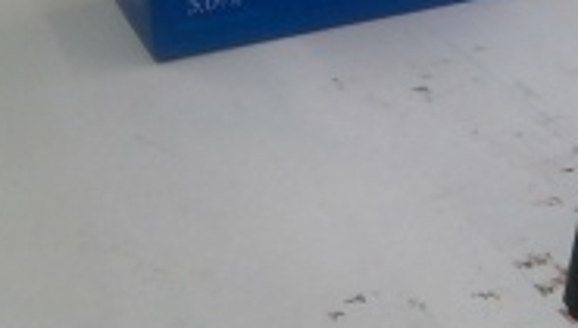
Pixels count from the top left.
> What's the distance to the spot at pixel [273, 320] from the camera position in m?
0.242 m
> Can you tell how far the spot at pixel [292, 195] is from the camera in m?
0.292 m
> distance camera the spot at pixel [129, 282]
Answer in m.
0.251 m
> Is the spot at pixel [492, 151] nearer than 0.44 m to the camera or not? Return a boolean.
True
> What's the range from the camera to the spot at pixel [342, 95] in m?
0.351 m
